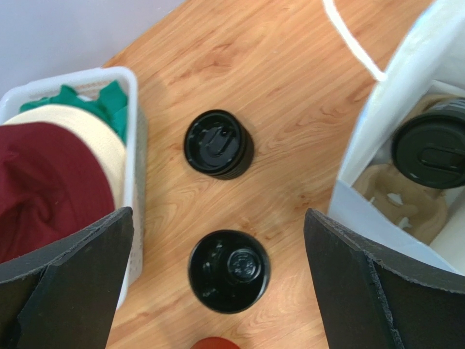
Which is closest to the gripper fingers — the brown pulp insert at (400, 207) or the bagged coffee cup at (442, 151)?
the bagged coffee cup
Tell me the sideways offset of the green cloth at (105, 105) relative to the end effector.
15.8 centimetres left
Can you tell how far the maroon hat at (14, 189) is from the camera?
approximately 32.9 centimetres
